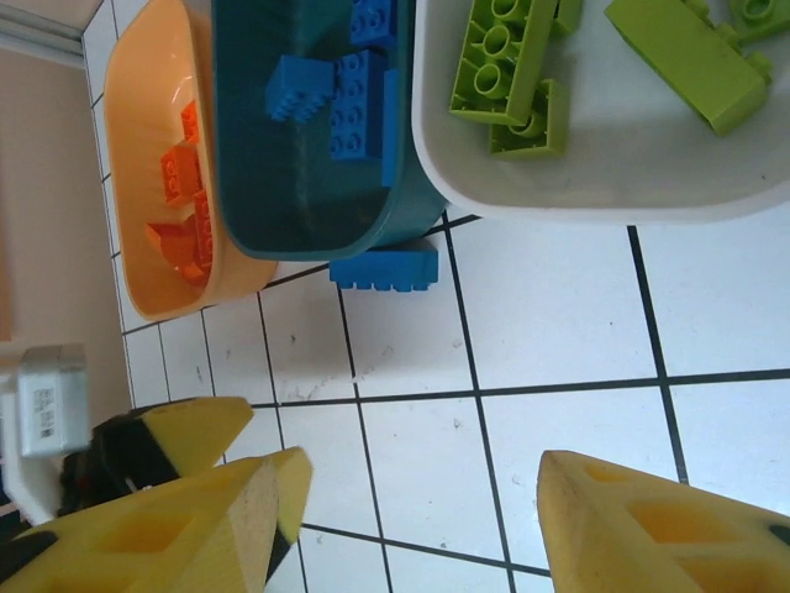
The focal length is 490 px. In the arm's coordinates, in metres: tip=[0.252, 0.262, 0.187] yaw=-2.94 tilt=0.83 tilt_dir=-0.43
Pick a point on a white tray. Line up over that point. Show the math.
White tray: pixel (643, 161)
Going straight down, the gripper lands at: (654, 366)
Offset right in the image ≈ -0.002 m
Offset up in the image ≈ 0.093 m
Image right, in the arm's axes = (cos(yaw), sin(yaw)) = (cos(-2.94), sin(-2.94)) = (-0.980, -0.200)
Image up, in the arm's axes = (-sin(yaw), cos(yaw)) = (0.200, -0.980)
Move = offset right × image right + offset up × image up = -0.002 × (-0.980, -0.200) + 0.093 × (0.200, -0.980) = (0.021, -0.091) m
New position = tip + move = (0.252, 0.262) + (0.021, -0.091) = (0.273, 0.171) m
Distance to move = √(0.021² + (-0.091)²) = 0.093 m
Lined up before moving (within 0.02 m)? 0.093 ≥ 0.02, so no
